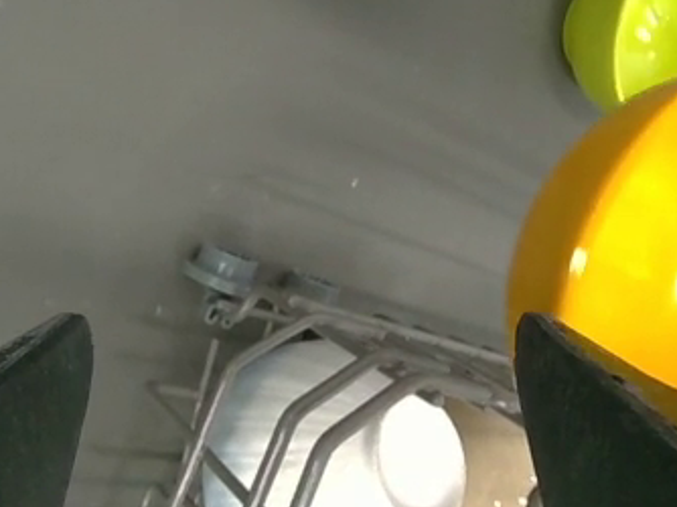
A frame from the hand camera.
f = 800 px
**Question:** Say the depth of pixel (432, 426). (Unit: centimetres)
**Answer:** Roughly 32.4 centimetres.

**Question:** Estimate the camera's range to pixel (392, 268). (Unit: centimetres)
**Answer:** Pixel (392, 268) sits about 44.3 centimetres away.

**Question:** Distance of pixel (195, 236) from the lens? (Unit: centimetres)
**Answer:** Somewhere near 36.3 centimetres.

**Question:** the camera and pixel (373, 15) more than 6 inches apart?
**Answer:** yes

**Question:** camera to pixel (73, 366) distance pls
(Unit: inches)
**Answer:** I'd say 5.3 inches.

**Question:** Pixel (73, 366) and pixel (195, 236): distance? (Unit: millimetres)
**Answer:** I'd say 230 millimetres.

